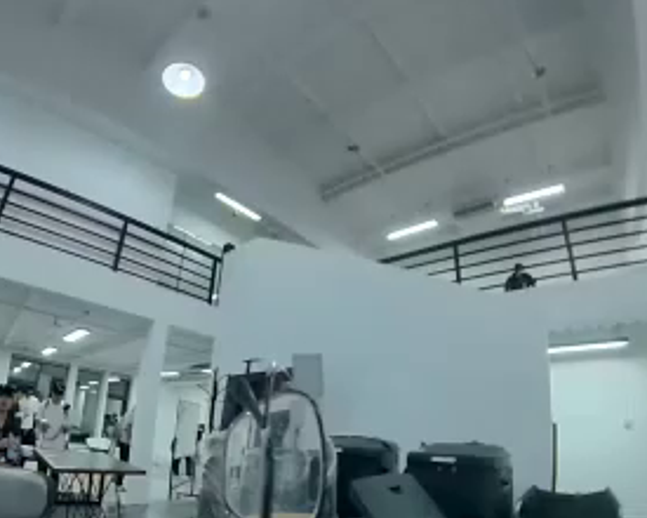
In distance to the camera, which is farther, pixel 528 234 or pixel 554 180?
pixel 554 180

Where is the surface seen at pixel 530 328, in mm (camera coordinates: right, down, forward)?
(1568, 447, 2525)

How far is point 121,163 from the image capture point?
4.955 m

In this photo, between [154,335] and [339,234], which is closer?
[154,335]

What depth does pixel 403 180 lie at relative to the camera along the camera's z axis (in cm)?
727.7

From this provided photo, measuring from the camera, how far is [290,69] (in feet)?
18.000

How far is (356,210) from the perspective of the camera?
8150mm

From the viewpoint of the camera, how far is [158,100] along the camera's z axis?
522.1 centimetres

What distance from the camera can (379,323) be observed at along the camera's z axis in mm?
3155

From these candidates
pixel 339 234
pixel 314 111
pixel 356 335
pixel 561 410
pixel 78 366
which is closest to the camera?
pixel 356 335

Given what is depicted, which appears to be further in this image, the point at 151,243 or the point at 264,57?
the point at 264,57

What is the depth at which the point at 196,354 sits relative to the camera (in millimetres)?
5433

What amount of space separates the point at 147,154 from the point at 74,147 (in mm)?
1157

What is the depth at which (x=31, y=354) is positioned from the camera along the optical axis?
15.609 ft

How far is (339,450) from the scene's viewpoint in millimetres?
2048

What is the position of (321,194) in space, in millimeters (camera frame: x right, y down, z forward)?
(-40, -1401, 7927)

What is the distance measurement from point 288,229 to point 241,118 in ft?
7.314

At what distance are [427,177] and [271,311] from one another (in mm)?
4637

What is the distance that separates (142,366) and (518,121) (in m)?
6.857

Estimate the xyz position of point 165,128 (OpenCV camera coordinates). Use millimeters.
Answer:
(-2362, -2142, 5306)

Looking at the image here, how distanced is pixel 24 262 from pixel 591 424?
277.07 inches

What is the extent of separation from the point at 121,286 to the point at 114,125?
2508 mm

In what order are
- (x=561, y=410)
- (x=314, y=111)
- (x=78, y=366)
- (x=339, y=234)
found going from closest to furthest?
(x=561, y=410) < (x=78, y=366) < (x=314, y=111) < (x=339, y=234)
